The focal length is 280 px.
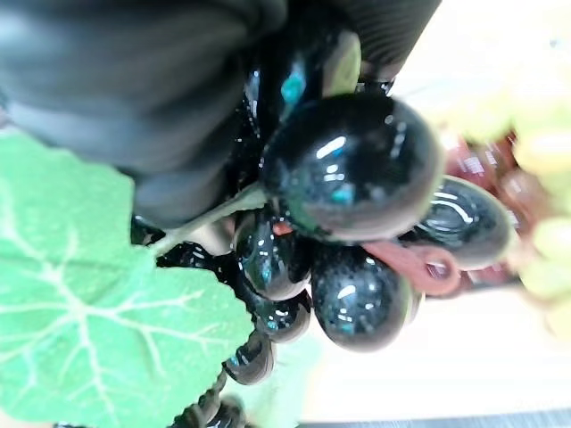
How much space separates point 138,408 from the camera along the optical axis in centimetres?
6.8

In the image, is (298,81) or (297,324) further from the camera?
(297,324)

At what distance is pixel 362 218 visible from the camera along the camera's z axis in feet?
0.20

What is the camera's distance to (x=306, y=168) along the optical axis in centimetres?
6.0

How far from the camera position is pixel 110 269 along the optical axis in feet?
0.19

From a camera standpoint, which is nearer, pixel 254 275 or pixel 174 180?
pixel 174 180

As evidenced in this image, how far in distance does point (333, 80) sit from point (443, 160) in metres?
0.03

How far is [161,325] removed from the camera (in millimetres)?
66

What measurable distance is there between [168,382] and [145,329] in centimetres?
1.7

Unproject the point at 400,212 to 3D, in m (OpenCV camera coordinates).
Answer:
(0.028, -0.003, 0.061)

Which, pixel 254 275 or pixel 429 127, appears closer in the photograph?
pixel 429 127

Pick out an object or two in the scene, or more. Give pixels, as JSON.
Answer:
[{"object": "black grapes", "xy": [351, 173]}]

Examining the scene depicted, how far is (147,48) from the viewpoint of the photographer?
0.04m

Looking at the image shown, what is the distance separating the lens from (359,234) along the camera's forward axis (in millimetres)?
65

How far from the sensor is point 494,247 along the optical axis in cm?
8.0

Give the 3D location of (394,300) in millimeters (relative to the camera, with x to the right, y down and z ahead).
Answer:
(32, 19, 74)

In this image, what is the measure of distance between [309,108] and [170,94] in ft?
0.10

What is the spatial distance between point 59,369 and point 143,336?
16 mm
